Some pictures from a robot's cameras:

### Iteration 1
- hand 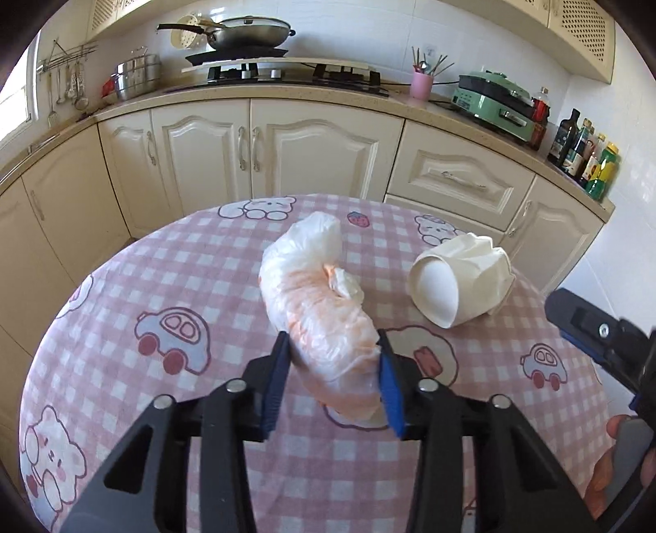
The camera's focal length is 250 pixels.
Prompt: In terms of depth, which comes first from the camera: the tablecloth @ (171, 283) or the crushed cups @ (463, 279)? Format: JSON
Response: {"estimate": "crushed cups"}


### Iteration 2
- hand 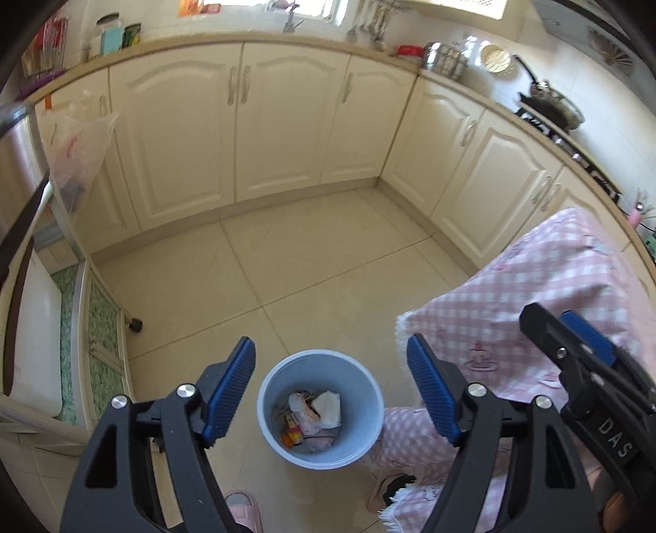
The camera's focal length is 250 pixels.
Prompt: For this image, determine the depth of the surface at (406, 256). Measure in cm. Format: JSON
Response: {"estimate_cm": 114.6}

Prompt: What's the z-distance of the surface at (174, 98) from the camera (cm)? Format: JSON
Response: {"estimate_cm": 51.8}

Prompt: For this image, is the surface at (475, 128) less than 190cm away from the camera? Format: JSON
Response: {"estimate": true}

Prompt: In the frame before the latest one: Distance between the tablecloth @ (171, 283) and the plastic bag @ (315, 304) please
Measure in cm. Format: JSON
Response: {"estimate_cm": 12.6}

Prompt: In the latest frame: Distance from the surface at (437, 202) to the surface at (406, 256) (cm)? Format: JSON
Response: {"estimate_cm": 33.4}

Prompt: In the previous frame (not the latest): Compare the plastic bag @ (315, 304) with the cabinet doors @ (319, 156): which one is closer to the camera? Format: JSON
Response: {"estimate": "plastic bag"}

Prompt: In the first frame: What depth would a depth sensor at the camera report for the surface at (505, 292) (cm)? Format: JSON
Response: {"estimate_cm": 15.7}

